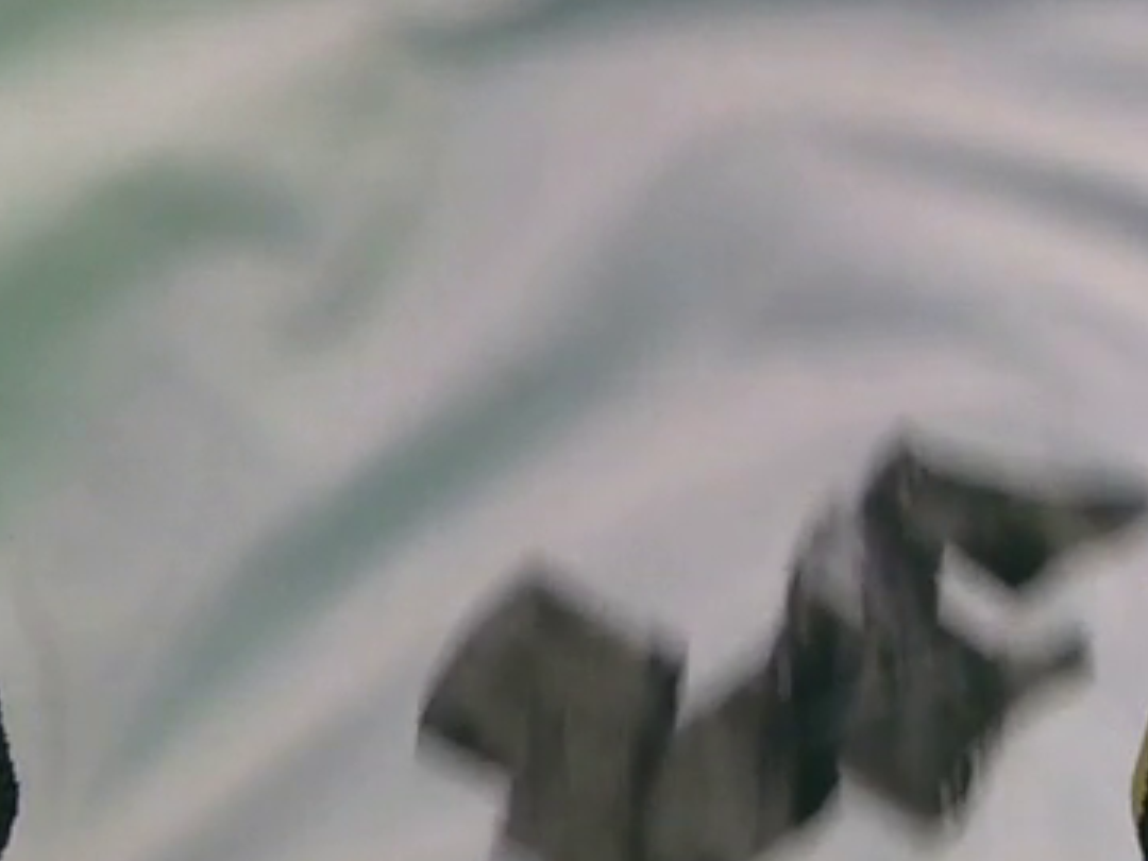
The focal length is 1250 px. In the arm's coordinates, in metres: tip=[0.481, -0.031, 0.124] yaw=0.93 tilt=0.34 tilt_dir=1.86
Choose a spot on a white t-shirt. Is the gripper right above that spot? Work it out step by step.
White t-shirt: pixel (483, 100)
Where the gripper would land: (421, 367)
Error right in the image ≈ 0.011 m
Error up in the image ≈ 0.043 m
Image right, in the arm's axes = (cos(yaw), sin(yaw)) = (cos(0.93), sin(0.93)) = (0.598, 0.802)
Image up, in the arm's axes = (-sin(yaw), cos(yaw)) = (-0.802, 0.598)
Move = error right × image right + error up × image up = 0.011 × (0.598, 0.802) + 0.043 × (-0.802, 0.598) = (-0.028, 0.035) m
Goal = tip + move = (0.481, -0.031) + (-0.028, 0.035) = (0.453, 0.004) m
Distance to move = √((-0.028)² + 0.035²) = 0.045 m
Lined up (within 0.02 m)? 0.045 ≥ 0.02, so no
